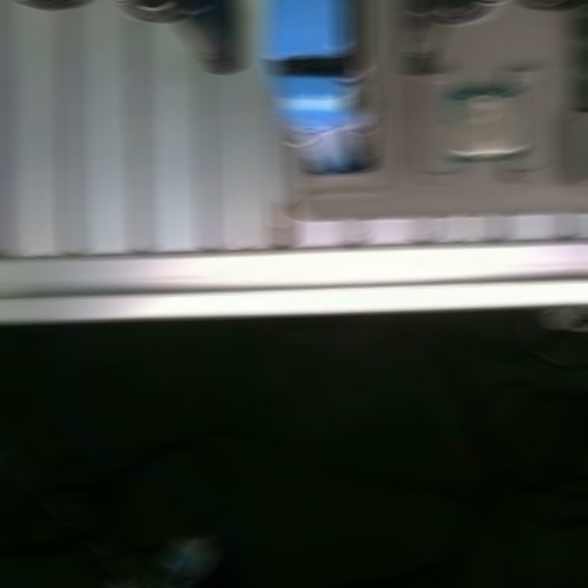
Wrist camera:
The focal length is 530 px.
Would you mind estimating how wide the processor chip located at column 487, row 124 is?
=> 3.6 cm
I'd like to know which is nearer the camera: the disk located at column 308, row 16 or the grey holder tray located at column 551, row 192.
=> the disk
